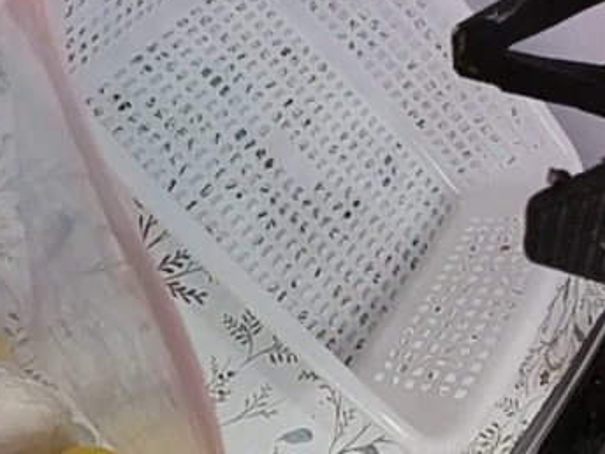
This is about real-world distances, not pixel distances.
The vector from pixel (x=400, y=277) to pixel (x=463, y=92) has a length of 15cm.
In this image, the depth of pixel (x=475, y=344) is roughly 37cm.
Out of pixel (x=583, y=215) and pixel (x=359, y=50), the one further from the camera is pixel (x=359, y=50).
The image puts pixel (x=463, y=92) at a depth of 45cm.
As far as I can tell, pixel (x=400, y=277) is 45cm from the camera.
